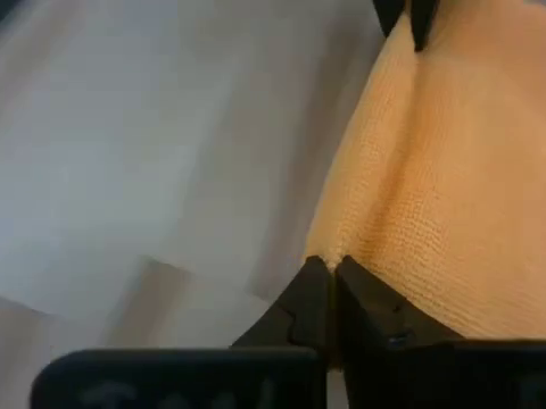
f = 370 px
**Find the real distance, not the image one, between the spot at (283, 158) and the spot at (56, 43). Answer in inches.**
4.2 in

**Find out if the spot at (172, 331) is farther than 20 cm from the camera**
Nope

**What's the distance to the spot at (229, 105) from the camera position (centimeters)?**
14.4 cm

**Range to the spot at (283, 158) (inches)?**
5.3 in

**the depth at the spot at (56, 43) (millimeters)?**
154 mm

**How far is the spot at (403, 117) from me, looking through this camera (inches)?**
5.2 in

